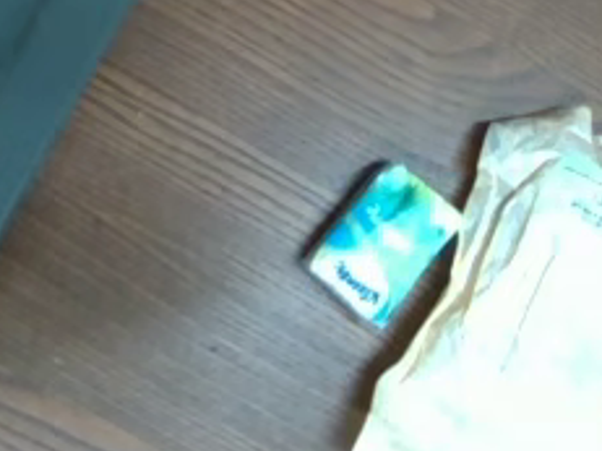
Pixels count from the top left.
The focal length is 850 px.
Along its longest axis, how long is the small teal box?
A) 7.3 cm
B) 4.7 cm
A) 7.3 cm
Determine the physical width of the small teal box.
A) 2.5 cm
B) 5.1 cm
B) 5.1 cm
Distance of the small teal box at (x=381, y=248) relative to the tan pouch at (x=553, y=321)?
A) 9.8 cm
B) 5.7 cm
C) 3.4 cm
A) 9.8 cm
